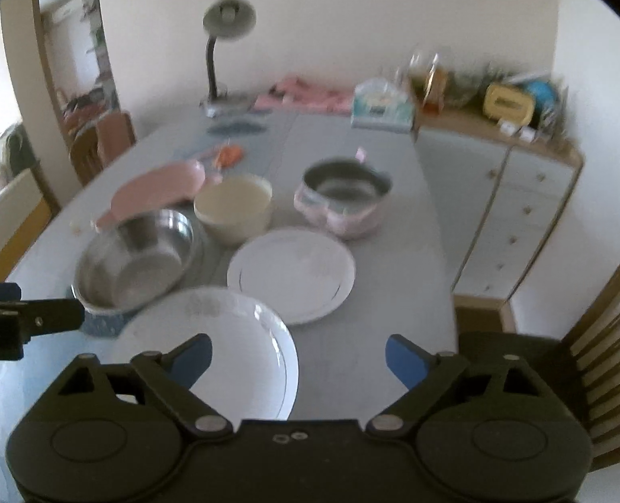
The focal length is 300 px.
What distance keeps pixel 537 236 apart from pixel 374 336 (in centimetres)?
99.6

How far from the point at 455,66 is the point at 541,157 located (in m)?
0.420

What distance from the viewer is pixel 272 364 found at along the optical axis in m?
0.297

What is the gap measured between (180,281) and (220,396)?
0.145 metres

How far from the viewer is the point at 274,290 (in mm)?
374

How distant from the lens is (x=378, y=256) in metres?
0.414

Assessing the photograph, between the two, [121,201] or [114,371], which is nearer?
[114,371]

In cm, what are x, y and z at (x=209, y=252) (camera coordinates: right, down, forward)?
(-15.0, 0.0, 42.7)

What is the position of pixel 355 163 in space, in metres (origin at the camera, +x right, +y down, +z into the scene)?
(0.072, -0.140, 0.459)

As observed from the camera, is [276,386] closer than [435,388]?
No

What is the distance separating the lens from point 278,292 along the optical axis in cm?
37.2

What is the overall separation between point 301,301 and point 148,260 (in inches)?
9.86

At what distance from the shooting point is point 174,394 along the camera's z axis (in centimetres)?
6.4

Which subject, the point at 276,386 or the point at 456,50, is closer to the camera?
the point at 276,386

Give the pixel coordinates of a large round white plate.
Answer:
(243, 359)

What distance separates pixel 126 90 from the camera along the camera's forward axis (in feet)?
3.565

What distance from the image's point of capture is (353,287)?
0.375 metres

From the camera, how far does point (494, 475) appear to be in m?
0.034
